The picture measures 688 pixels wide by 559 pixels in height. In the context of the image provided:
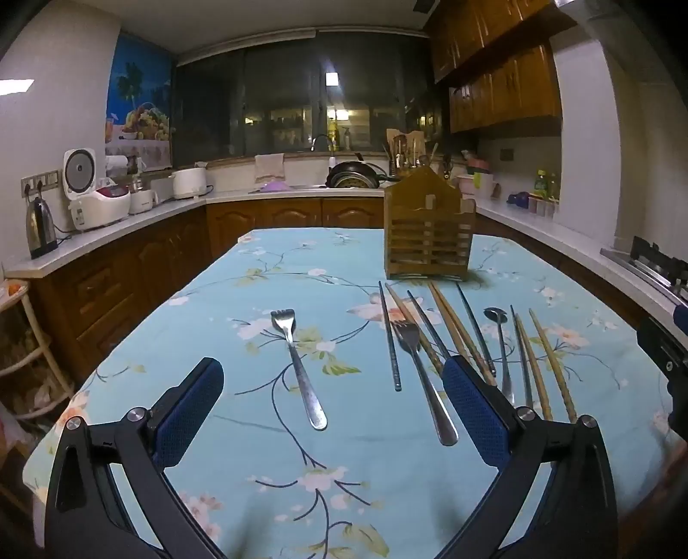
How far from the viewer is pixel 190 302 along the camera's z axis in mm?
346

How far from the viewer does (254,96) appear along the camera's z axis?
175.7 cm

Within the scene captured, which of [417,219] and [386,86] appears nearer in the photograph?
[417,219]

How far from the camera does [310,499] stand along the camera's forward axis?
0.120 metres

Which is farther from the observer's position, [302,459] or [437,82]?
[437,82]

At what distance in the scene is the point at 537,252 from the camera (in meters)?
0.614

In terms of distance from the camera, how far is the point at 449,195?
41.6cm

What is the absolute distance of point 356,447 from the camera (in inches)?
6.23

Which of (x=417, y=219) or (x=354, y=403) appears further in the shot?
(x=417, y=219)

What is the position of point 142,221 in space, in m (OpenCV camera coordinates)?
(-0.801, -0.257, 0.896)

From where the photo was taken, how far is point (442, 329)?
0.943 ft

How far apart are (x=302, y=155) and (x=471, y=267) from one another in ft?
5.530

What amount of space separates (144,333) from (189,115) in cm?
242.5

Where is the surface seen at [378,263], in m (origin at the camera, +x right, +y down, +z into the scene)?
(0.086, -0.034, 0.483)

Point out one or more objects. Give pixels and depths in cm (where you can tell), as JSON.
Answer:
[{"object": "kettle", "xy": [41, 228]}, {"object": "metal spoon", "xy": [501, 344], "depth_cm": 24.9}, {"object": "stool", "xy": [26, 353]}, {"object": "lone fork", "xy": [299, 366], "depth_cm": 23.9}, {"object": "wok", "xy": [355, 174], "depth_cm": 142.8}, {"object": "wooden utensil holder", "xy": [428, 234], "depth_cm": 39.0}]

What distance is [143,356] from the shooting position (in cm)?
22.9

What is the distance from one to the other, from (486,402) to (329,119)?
2197 mm

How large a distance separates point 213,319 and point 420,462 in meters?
0.276
